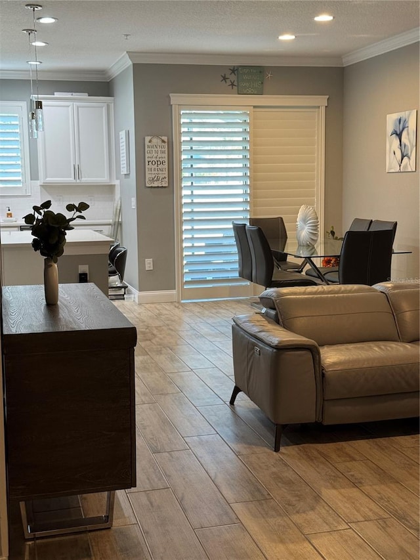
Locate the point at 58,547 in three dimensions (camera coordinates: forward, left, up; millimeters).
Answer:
(2582, 582, -1025)

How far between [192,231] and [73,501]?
5000mm

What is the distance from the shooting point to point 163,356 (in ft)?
17.6

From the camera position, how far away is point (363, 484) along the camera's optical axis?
3078 mm

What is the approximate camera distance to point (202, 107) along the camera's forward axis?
7547mm

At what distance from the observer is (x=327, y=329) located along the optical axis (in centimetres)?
383

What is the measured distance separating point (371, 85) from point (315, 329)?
169 inches

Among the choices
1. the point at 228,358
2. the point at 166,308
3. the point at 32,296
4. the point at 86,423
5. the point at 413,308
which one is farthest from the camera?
the point at 166,308

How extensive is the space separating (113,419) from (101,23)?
4248 mm

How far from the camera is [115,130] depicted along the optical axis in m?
8.51

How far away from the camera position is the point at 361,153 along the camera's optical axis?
7.55 metres

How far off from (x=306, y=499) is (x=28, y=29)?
4.87 metres

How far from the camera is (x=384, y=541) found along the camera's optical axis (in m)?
2.58

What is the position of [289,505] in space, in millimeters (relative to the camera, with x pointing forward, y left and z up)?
(2879, -338, -964)

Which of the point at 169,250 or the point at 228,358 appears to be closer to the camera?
the point at 228,358

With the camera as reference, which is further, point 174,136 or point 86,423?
point 174,136

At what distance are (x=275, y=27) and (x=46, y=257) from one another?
3927 mm

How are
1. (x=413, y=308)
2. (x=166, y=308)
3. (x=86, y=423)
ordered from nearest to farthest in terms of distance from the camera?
(x=86, y=423)
(x=413, y=308)
(x=166, y=308)

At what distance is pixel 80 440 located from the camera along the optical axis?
256 centimetres

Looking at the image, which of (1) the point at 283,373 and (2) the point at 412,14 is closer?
(1) the point at 283,373

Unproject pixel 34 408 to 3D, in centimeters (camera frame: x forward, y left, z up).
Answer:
(249, 65, -47)

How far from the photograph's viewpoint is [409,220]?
662cm

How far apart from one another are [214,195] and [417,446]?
474 cm
